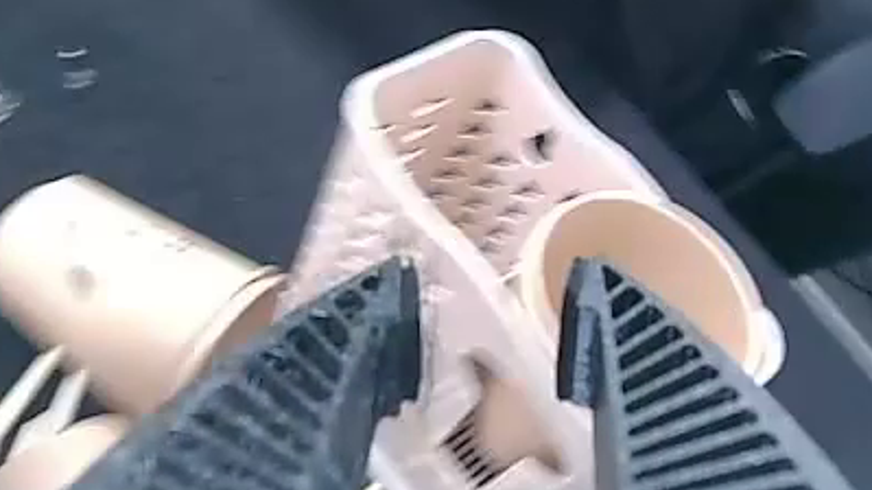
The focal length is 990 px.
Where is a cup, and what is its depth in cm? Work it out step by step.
Position in the image: (101, 276)
Endpoints: (83, 367), (158, 214)
Size in the image = sqrt((158 - 83)^2 + (367 - 214)^2) = 170 px
Actual size ≈ 5.9 cm
Distance from the camera = focal length * actual size / size in the image = 990 * 5.9 / 170 = 34.4 cm
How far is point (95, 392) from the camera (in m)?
0.373
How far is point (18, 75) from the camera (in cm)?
43.7
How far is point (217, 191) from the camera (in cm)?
43.9
